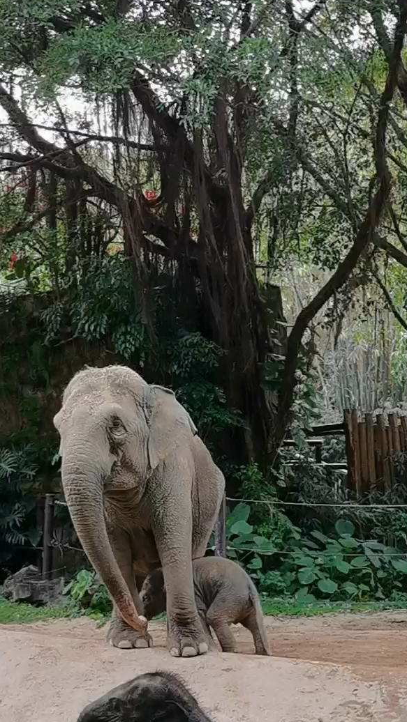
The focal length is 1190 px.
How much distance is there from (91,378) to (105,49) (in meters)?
5.54

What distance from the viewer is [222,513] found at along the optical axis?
1162 cm

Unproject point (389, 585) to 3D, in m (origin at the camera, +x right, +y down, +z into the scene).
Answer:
(2.31, 2.78, 14.65)

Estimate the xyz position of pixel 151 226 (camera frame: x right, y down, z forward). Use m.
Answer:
(-0.69, -1.78, 16.02)

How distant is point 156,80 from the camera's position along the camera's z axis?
523 inches

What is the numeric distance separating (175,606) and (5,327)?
977 cm

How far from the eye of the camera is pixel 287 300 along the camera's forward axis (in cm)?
3221

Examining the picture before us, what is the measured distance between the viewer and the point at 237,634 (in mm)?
10937

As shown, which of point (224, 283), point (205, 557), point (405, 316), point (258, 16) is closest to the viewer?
point (205, 557)

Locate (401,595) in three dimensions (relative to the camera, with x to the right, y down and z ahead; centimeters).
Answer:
(238, 282, 1422)

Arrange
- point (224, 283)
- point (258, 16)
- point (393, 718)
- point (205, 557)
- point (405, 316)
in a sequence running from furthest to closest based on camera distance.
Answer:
point (405, 316), point (224, 283), point (258, 16), point (205, 557), point (393, 718)

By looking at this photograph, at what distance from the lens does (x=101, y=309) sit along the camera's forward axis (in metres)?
15.8

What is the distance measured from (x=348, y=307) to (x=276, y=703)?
12.1 m

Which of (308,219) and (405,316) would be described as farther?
(405,316)

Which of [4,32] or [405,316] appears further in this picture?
[405,316]

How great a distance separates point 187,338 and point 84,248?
198 centimetres

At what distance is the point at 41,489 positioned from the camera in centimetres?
1615

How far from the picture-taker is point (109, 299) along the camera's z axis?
15.7 meters

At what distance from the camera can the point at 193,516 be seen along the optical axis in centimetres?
889

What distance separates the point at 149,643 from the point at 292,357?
9.22 m

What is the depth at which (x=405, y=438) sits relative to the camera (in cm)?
1801

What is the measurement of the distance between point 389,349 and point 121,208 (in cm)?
1008

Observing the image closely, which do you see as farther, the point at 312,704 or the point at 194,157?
the point at 194,157
